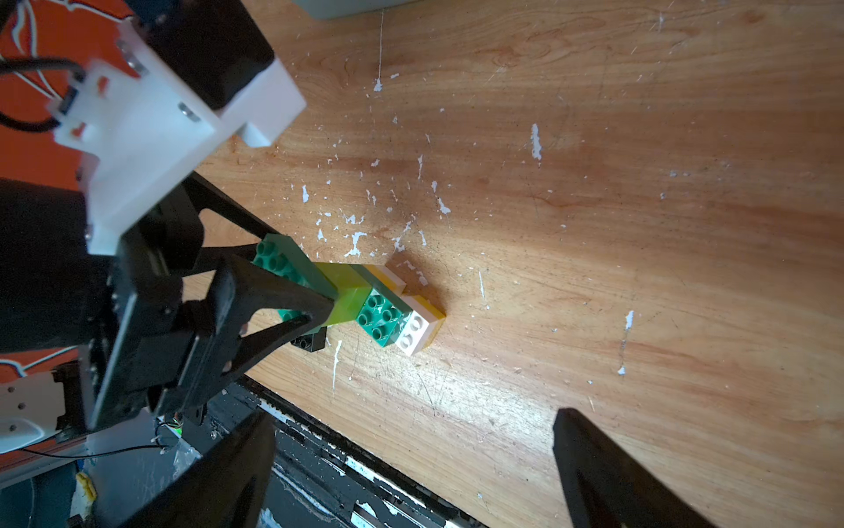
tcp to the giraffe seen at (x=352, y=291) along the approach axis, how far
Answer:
about 121 mm
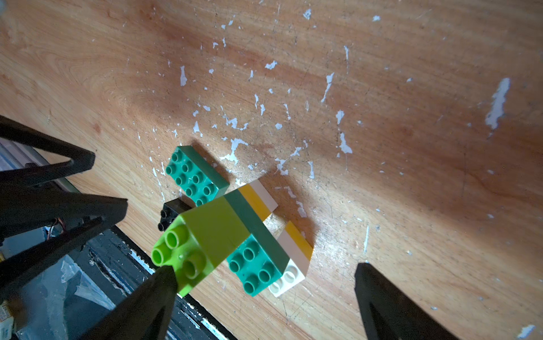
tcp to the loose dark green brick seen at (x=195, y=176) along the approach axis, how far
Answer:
about 101 mm
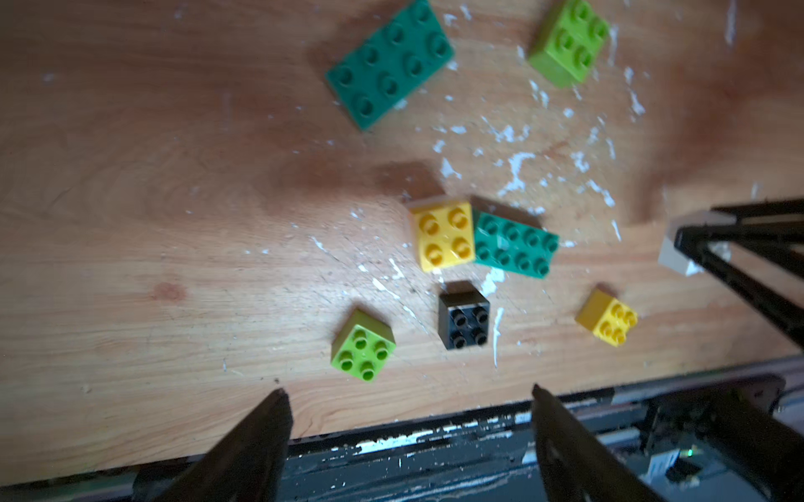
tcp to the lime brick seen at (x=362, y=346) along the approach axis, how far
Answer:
about 71 mm
